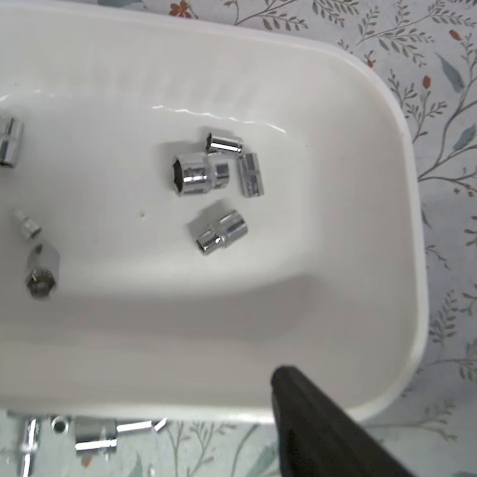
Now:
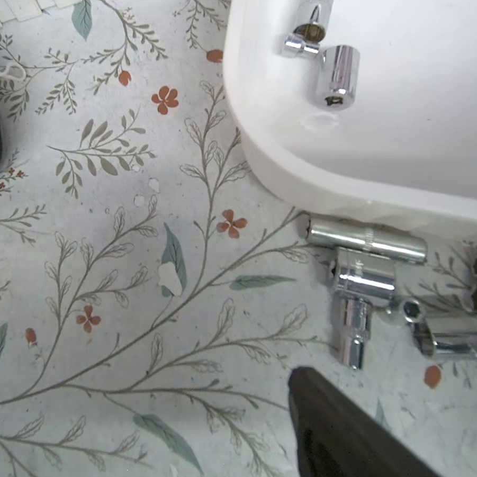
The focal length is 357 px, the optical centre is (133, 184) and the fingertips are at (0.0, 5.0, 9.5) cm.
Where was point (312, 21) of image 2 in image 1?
[1, 158]
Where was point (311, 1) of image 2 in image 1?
out of view
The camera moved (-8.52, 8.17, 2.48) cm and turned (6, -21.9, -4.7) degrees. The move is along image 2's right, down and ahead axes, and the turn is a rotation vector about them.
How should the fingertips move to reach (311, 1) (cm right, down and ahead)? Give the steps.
Match in image 1: out of view, so can't triangulate
Estimated depth ≈ 19.1 cm
Right of the camera ≈ 9.6 cm
Down from the camera ≈ -9.2 cm
Offset = (right, down, depth) - fingertips = (9.6, -9.2, 19.1) - (0.0, 5.0, 9.5) = (9.6, -14.2, 9.6) cm
If I closed now, would that point be between the fingertips? no
